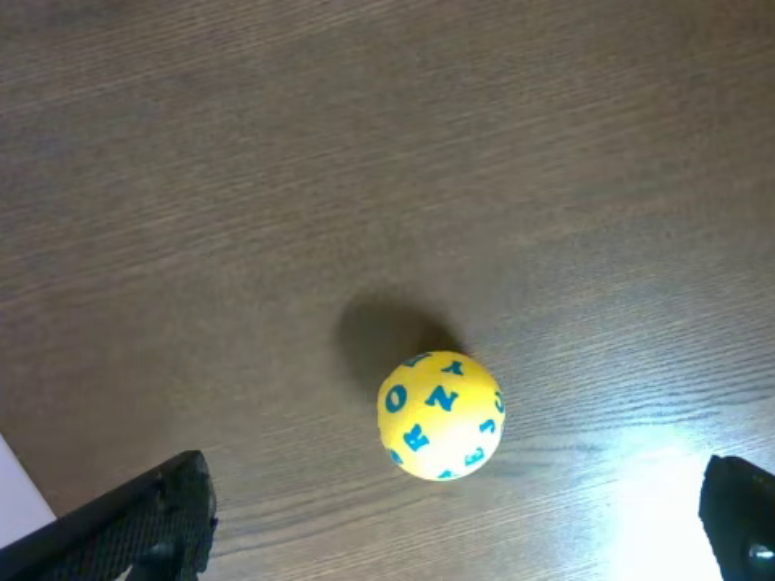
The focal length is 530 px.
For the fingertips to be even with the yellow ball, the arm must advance 13.1 cm.
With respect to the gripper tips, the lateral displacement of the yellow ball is 1.1 cm left.
